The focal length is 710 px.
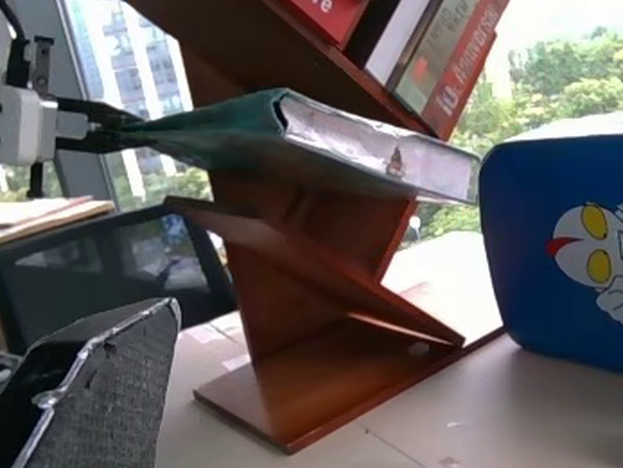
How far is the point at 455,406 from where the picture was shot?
1.642 feet

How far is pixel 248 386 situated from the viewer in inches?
23.83

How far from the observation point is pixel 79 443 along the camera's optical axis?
0.236 ft

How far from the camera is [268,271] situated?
660 millimetres

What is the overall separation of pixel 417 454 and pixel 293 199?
258 millimetres

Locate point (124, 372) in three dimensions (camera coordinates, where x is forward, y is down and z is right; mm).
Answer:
(85, 16, -22)

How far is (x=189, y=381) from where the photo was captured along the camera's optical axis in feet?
2.20

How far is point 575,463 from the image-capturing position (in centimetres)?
40.0

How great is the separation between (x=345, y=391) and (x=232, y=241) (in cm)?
16.9

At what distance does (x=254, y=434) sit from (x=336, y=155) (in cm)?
24.5

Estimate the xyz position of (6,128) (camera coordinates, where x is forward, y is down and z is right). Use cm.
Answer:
(46.2, -6.7, -19.3)

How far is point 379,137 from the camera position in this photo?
43.7 cm

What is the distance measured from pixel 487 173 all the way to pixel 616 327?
0.497 feet

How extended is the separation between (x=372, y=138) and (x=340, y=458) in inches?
8.49

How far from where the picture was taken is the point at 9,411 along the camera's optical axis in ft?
0.23

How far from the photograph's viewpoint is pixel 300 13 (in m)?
0.48

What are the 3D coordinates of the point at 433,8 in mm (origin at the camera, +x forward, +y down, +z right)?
(536, -173, 94)

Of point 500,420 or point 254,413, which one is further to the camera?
point 254,413

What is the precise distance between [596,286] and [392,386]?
0.563ft
